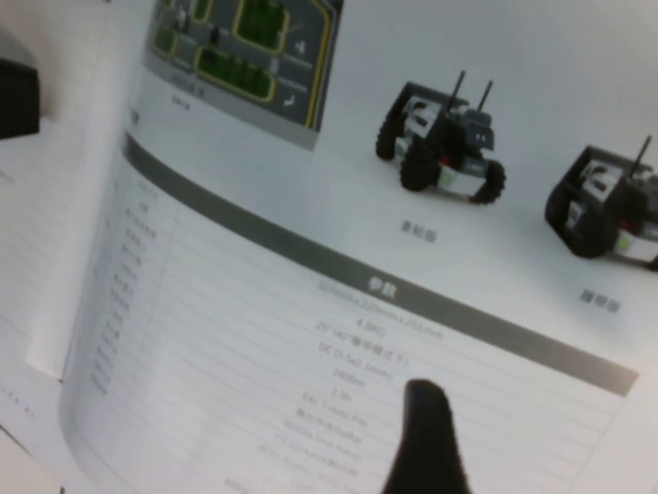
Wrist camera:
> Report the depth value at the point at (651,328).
14.4cm
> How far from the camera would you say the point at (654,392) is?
14.7cm
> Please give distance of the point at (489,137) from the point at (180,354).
10.9cm
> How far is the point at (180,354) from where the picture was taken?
18.8cm
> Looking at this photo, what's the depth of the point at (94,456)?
21.6cm
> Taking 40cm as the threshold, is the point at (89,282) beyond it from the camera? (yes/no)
No
